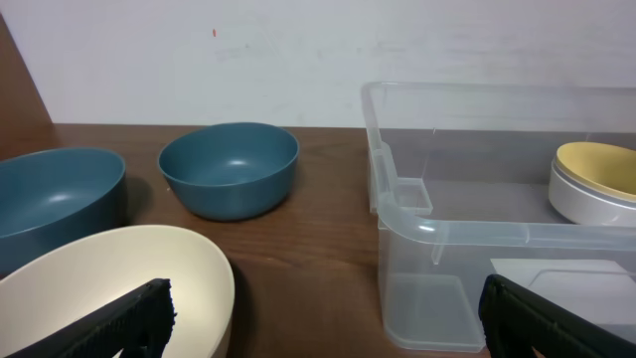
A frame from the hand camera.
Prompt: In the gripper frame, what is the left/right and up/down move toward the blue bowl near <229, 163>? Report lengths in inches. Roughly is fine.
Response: left: 5 in / down: 4 in

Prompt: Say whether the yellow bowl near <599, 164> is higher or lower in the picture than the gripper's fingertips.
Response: higher

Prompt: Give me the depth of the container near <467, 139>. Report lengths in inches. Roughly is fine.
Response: 16 in

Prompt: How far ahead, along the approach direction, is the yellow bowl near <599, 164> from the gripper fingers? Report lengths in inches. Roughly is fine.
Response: 10 in

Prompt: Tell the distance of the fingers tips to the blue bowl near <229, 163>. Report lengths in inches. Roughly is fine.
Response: 16 in

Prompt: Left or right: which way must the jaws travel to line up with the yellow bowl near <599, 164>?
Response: right

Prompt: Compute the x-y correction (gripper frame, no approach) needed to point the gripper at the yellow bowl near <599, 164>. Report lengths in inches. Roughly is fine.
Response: right: 12 in / down: 3 in

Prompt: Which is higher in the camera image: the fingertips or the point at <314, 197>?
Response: the point at <314, 197>

